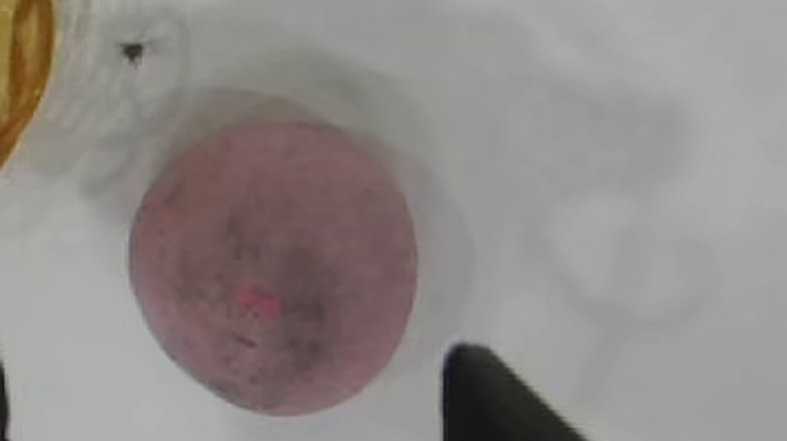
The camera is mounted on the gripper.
Q: Find the depth of the peach. In centimeters, please. A rough figure will do. Use a full sentence.
A: The peach appears at a camera distance of 23 centimeters.
Q: Not the length, the width: how wide is the peach in centimeters? A rough figure will do. Use a full sentence.
A: To fit around the peach, the fingers should spread 6 centimeters.
